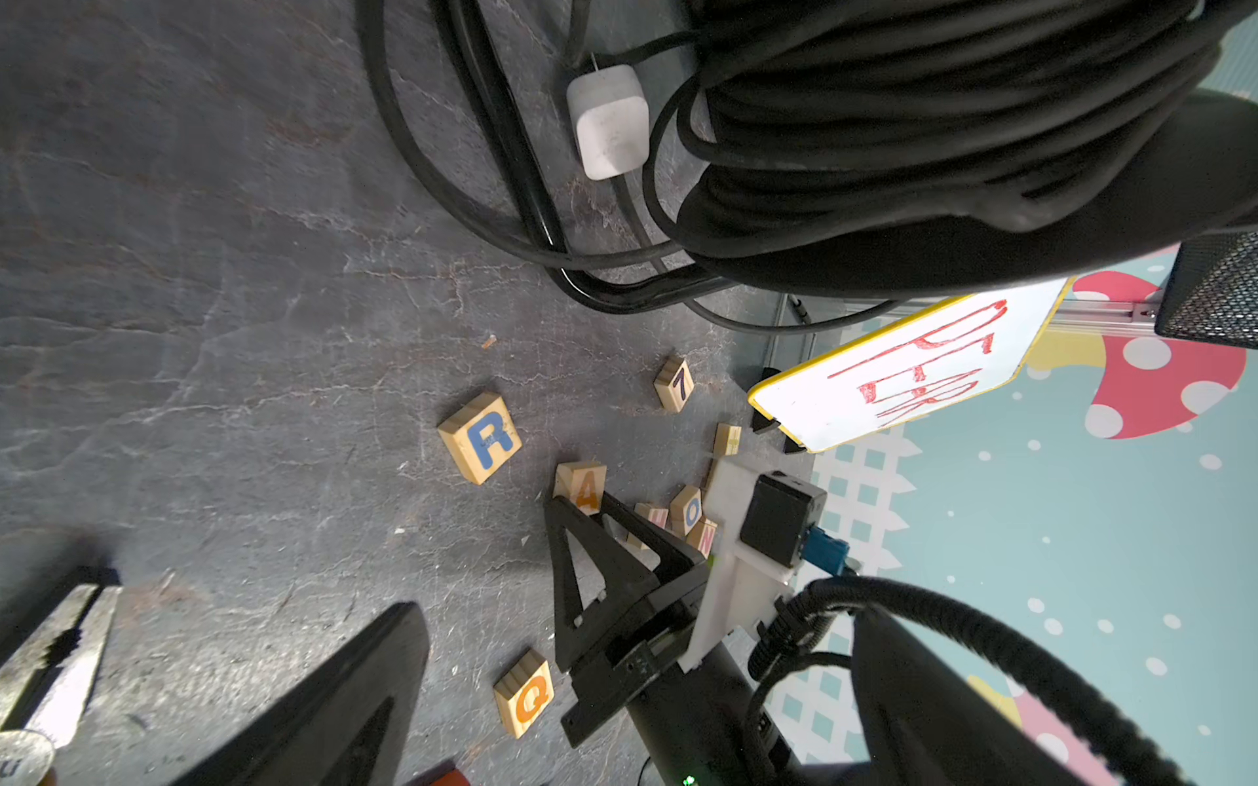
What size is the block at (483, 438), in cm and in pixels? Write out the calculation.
Physical size ≈ 3.3 cm
Edges: (461, 409), (503, 464)
Size in the image = √((503 - 461)² + (464 - 409)²) = 69 px
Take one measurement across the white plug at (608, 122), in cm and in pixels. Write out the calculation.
Physical size ≈ 3.8 cm
Edges: (574, 132), (649, 111)
Size in the image = √((649 - 574)² + (132 - 111)²) = 78 px
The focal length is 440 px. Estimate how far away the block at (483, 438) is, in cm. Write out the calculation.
Depth = focal length · physical size / size in the image = 440 · 3.3 / 69 = 21.0 cm
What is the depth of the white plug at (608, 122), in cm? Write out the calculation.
Depth = focal length · physical size / size in the image = 440 · 3.8 / 78 = 21.4 cm
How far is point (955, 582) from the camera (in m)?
0.674
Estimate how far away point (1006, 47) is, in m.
0.118
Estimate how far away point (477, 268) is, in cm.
20.9
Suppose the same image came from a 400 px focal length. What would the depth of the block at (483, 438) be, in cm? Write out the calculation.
Depth = focal length · physical size / size in the image = 400 · 3.3 / 69 = 19.1 cm
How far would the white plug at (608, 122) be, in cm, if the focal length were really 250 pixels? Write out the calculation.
Depth = focal length · physical size / size in the image = 250 · 3.8 / 78 = 12.2 cm
